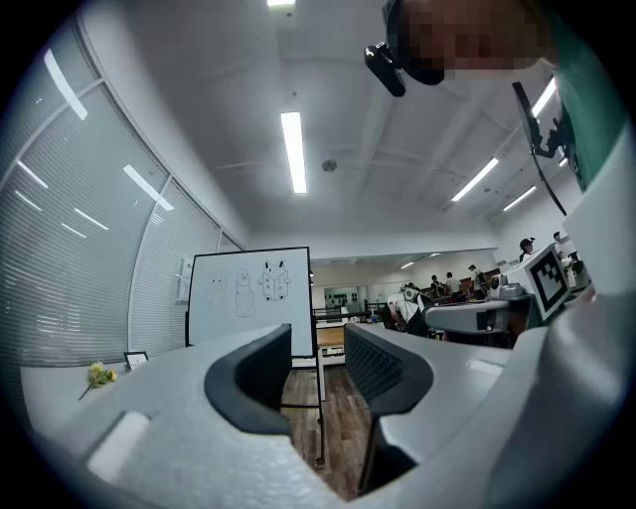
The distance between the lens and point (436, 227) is 3.59m.
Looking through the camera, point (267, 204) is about 3.38m away.
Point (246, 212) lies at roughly 3.06m from the camera.
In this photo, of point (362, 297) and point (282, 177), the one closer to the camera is point (282, 177).
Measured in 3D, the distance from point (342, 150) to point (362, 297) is 4.11m.
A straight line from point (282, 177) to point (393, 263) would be 4.52m long.
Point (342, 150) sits 2.34m from the camera.
